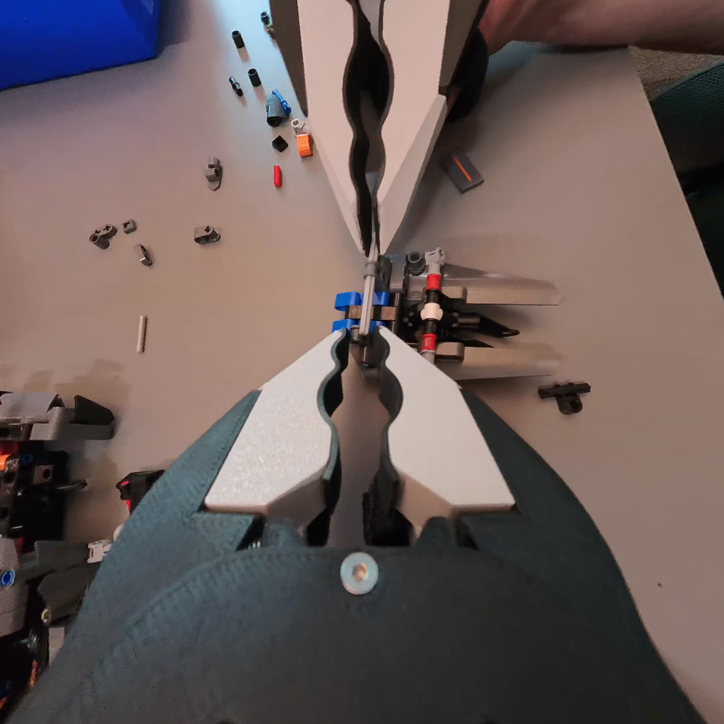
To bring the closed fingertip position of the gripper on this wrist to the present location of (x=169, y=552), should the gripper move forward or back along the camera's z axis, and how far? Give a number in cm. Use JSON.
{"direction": "back", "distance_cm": 9.6}

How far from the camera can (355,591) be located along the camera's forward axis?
0.050 meters

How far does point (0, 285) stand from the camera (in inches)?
8.35

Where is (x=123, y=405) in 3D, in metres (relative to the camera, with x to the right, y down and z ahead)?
(-0.142, 0.026, 0.181)

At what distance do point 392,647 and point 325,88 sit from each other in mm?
181

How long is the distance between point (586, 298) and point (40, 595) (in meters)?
0.301

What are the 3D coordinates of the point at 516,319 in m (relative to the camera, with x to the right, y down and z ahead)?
(0.086, -0.024, 0.170)

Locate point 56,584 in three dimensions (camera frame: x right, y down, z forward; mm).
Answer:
(-139, 101, 138)

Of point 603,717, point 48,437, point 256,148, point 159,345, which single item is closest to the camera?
point 603,717

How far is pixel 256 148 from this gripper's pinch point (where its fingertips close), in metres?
0.173

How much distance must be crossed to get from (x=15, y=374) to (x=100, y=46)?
10.35 inches

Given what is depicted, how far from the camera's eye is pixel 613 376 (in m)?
0.157

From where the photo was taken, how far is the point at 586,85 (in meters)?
0.204

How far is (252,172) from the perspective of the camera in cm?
21.5

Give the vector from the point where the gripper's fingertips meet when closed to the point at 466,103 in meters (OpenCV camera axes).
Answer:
(0.066, -0.148, 0.040)

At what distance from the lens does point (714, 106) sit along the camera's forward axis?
0.246 m

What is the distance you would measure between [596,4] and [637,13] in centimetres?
2.7

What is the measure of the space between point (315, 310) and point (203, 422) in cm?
9.1

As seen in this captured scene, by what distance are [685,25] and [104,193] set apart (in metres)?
0.402

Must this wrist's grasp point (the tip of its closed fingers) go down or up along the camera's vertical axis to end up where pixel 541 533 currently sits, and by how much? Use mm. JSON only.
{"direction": "down", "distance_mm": 48}

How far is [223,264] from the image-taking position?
19.9 cm

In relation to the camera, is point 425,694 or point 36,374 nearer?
point 425,694

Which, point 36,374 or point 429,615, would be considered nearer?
point 429,615

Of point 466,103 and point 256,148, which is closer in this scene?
point 466,103

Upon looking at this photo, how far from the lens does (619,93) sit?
19.9 centimetres

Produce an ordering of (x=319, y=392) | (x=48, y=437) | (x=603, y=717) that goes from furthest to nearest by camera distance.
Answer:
(x=48, y=437), (x=319, y=392), (x=603, y=717)

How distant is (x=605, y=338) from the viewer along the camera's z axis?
0.163 meters
